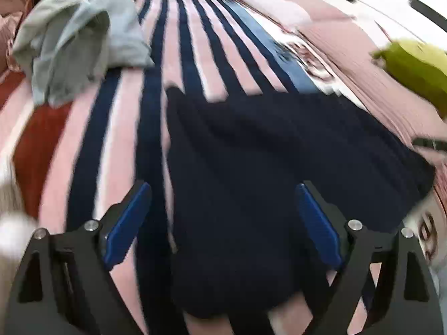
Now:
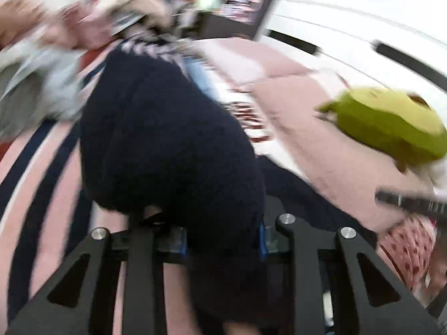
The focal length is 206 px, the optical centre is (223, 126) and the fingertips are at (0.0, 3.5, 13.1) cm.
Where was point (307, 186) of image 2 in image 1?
[376, 120]
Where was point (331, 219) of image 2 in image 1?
[399, 156]
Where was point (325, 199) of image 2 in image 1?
[392, 133]
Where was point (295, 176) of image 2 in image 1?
[365, 111]
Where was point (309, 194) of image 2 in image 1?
[381, 128]
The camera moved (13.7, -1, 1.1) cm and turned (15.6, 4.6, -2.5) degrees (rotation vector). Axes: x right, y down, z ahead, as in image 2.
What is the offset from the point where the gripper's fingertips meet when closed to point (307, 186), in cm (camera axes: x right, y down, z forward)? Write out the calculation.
Same point in image 1: (376, 120)
Lens distortion: too large to triangulate
Estimated depth ≈ 33.4 cm
Right of the camera ≈ 15.0 cm
Down from the camera ≈ 10.8 cm
From the fingertips = (right, down, depth) − fingertips = (15.0, 10.8, 33.4) − (0.0, 3.5, 13.1) = (15.0, 7.3, 20.3) cm
Between the fingers? no
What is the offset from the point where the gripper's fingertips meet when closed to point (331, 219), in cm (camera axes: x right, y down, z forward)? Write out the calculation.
Same point in image 1: (399, 156)
Lens distortion: too large to triangulate
Estimated depth ≈ 26.7 cm
Right of the camera ≈ 17.0 cm
Down from the camera ≈ 14.8 cm
From the fingertips = (right, down, depth) − fingertips = (17.0, 14.8, 26.7) − (0.0, 3.5, 13.1) = (17.0, 11.3, 13.6) cm
Between the fingers? no
